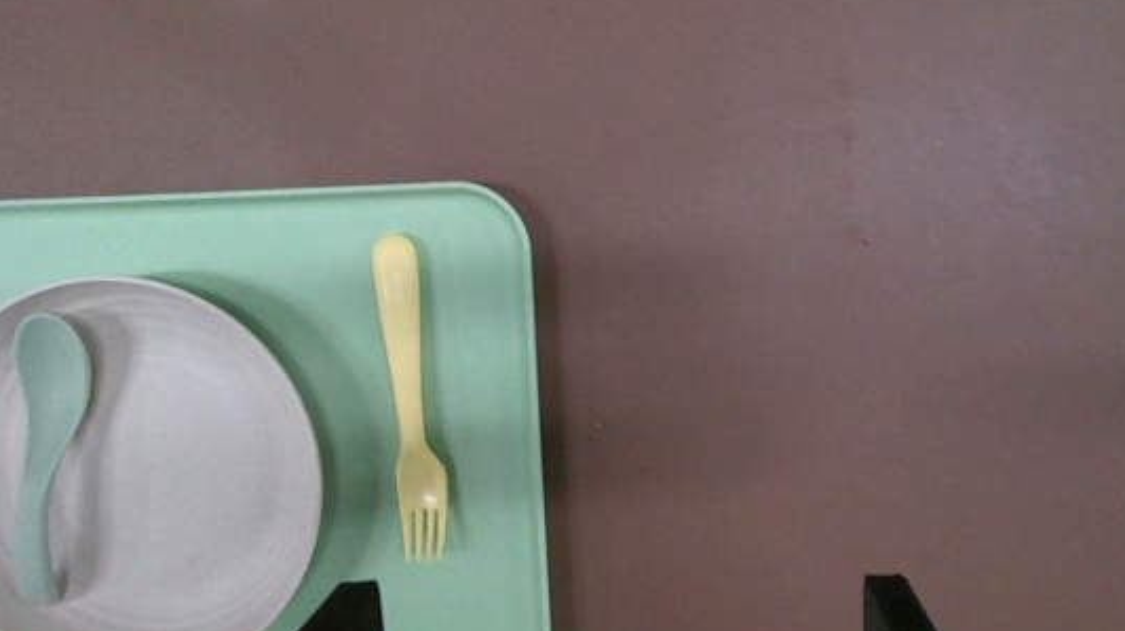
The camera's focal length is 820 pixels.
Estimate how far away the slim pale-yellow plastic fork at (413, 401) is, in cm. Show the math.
Actual span ≈ 16.2 cm
Endpoints: (395, 234), (430, 557)
Span in the image = √((430 - 395)² + (557 - 234)²) = 325 px
Depth = focal length · actual span / span in the image = 820 · 16.2 / 325 = 40.9 cm
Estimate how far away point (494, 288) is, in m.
0.399
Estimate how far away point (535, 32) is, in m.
0.392
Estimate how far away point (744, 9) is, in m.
0.388
